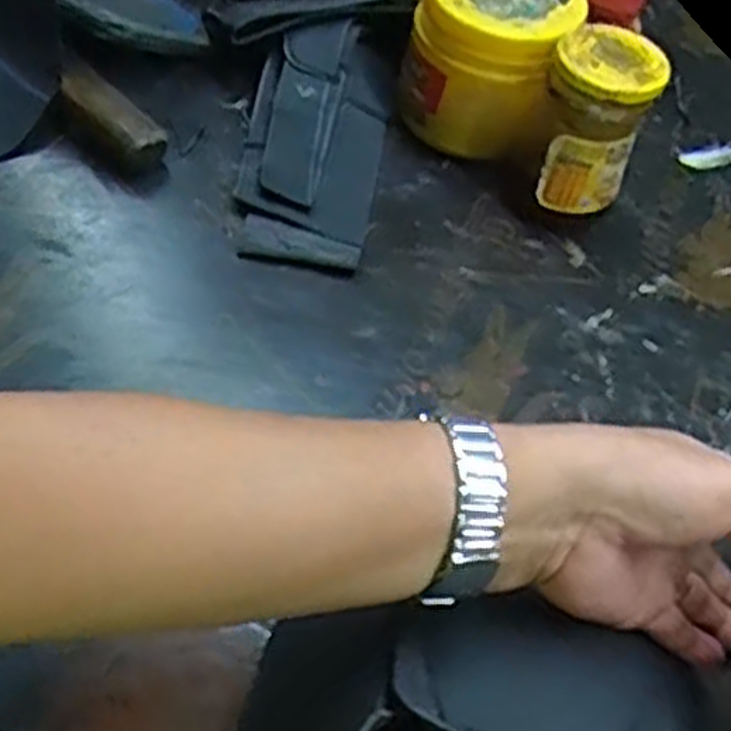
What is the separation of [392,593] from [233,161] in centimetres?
32.6

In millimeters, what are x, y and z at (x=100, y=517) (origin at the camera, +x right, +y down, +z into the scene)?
(-74, 43, 268)

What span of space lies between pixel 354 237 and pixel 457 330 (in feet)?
0.260

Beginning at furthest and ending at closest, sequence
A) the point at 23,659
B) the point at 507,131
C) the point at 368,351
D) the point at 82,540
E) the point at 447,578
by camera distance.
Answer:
the point at 507,131 > the point at 368,351 > the point at 23,659 > the point at 447,578 > the point at 82,540

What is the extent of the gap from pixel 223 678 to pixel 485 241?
0.986ft

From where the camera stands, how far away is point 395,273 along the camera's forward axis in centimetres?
53.9

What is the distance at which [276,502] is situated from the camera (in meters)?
0.289

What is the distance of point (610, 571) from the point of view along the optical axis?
1.134ft

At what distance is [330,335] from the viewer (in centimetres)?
50.7

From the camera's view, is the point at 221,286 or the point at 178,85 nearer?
the point at 221,286

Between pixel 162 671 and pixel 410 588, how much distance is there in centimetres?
11.4

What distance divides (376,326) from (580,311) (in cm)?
11.7

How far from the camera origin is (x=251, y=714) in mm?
364

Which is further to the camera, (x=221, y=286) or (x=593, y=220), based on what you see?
(x=593, y=220)

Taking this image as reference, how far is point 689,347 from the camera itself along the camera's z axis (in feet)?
1.807

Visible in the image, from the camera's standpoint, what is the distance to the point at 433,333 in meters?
0.520

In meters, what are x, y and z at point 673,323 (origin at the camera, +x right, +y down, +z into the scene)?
(0.168, -0.024, 0.561)

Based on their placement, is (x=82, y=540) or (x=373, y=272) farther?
(x=373, y=272)

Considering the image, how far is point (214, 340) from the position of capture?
496mm

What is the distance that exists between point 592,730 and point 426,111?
377 millimetres

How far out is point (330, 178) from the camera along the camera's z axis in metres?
0.565

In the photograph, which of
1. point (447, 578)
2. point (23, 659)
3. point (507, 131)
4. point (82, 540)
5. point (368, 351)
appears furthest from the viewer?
point (507, 131)

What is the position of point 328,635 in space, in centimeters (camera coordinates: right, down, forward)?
(-1.4, 10.1, 37.0)
